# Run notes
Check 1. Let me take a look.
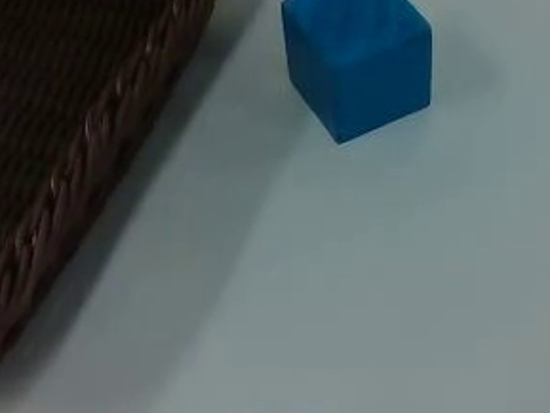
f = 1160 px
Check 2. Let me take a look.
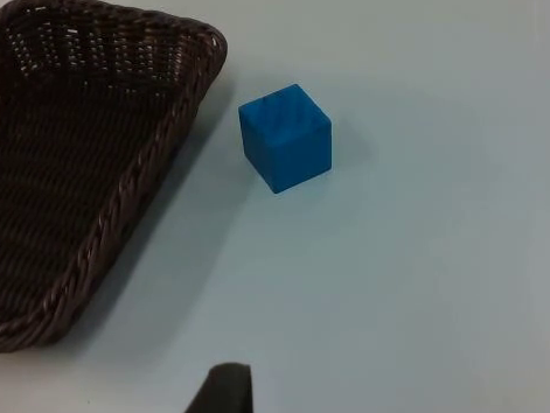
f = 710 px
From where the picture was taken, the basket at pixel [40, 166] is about 52.4 cm away.
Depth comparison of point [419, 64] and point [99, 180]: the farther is point [419, 64].
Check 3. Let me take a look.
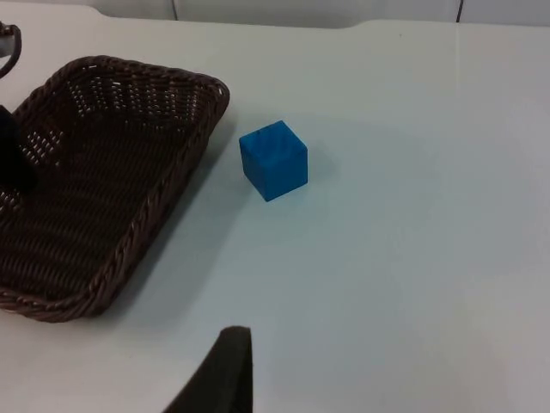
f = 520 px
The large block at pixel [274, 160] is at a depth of 47.9 cm.
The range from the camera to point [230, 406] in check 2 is 9.7 cm.
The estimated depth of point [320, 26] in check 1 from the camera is 48.7 cm.
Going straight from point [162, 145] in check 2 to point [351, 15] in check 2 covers 27.9 cm.
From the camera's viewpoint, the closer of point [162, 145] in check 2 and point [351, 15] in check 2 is point [162, 145] in check 2.
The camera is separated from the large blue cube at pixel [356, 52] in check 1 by 47.5 cm.
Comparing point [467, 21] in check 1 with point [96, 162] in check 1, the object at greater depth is point [467, 21] in check 1.
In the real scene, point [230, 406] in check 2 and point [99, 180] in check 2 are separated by 43.3 cm, point to point.
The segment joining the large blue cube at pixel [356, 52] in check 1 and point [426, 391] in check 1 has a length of 14.2 cm.
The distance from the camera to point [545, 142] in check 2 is 53.1 cm.
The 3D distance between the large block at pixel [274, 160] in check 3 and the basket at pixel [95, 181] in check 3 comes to 18.3 cm.
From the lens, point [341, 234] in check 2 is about 48.3 cm away.
